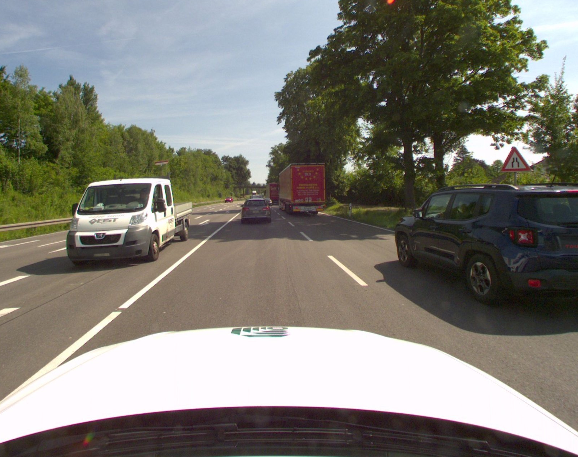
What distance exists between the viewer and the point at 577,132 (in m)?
14.4

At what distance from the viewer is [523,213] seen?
179 inches

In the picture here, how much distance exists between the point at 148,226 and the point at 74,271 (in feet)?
6.20

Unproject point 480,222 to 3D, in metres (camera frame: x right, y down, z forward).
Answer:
(2.66, -0.10, 5.25)

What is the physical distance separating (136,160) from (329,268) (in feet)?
191

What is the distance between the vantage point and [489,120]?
2043 centimetres

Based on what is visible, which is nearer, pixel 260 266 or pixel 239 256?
pixel 260 266

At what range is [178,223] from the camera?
1174cm

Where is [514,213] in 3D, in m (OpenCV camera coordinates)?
(2.75, -0.20, 4.64)

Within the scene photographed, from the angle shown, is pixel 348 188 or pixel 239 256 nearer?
pixel 239 256

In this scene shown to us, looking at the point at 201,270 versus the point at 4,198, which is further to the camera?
the point at 4,198

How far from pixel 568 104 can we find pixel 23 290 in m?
20.9

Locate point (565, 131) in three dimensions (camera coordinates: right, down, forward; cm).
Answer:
(1208, -428, 1642)

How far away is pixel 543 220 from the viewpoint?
14.1 feet

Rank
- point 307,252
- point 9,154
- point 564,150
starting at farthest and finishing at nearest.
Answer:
point 9,154
point 564,150
point 307,252

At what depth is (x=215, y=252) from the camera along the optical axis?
31.8 feet

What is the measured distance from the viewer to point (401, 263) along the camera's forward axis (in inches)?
322

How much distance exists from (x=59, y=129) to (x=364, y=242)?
38.6 metres

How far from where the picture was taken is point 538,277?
4209 mm

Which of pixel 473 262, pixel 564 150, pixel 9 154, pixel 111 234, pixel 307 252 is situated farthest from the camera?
pixel 9 154

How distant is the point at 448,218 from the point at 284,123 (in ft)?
125

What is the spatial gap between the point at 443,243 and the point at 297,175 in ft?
65.9

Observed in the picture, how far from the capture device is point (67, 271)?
295 inches
